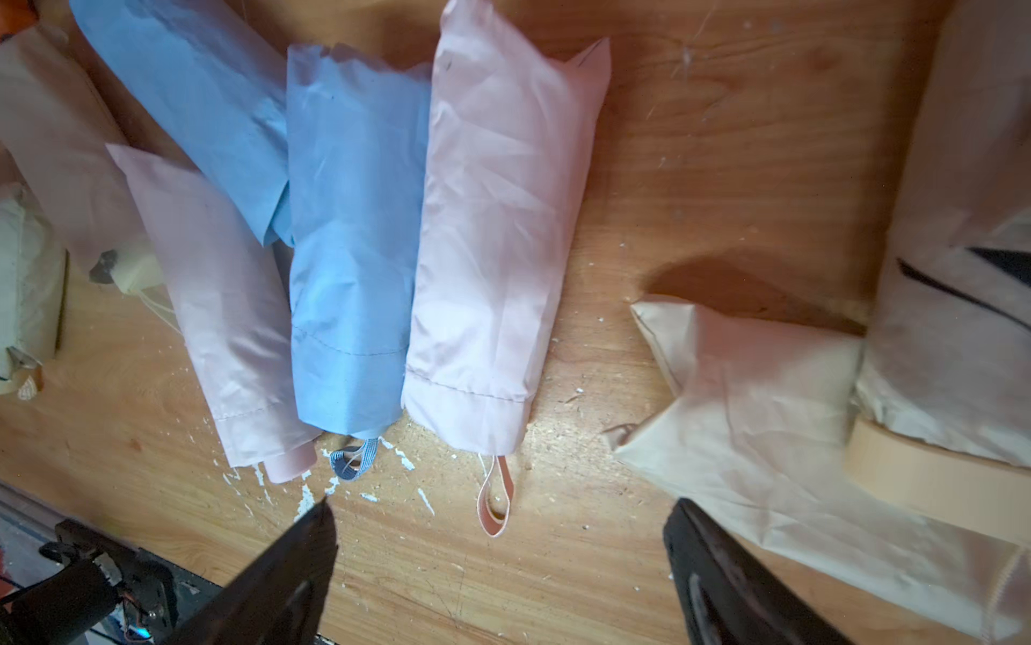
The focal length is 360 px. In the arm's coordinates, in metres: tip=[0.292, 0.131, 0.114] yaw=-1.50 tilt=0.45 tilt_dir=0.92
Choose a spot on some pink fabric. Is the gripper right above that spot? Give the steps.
Pink fabric: pixel (513, 104)
Where the gripper would land: (572, 386)
Gap right in the picture ≈ -0.017 m
Gap up in the picture ≈ 0.112 m
Picture right, in the arm's axes = (cos(yaw), sin(yaw)) = (cos(-1.50), sin(-1.50)) = (0.071, -0.997)
Picture up, in the arm's axes = (-sin(yaw), cos(yaw)) = (0.997, 0.071)
Move = gap right × picture right + gap up × picture up = -0.017 × (0.071, -0.997) + 0.112 × (0.997, 0.071) = (0.110, 0.025) m
Target = tip + move = (0.292, 0.131) + (0.110, 0.025) = (0.402, 0.156) m
Distance to move = √(0.110² + 0.025²) = 0.113 m
Lined up (within 0.02 m)? 0.113 ≥ 0.02, so no
